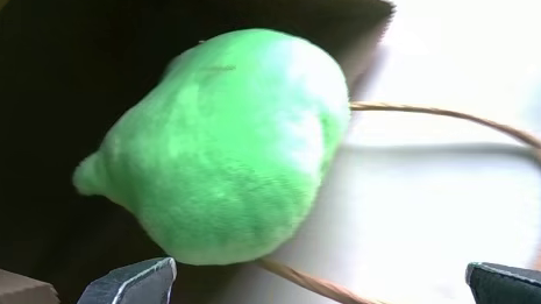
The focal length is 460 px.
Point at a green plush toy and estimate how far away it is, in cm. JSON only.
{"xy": [218, 147], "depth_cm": 13.5}
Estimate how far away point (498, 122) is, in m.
0.175
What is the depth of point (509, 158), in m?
0.165
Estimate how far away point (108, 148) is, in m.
0.153
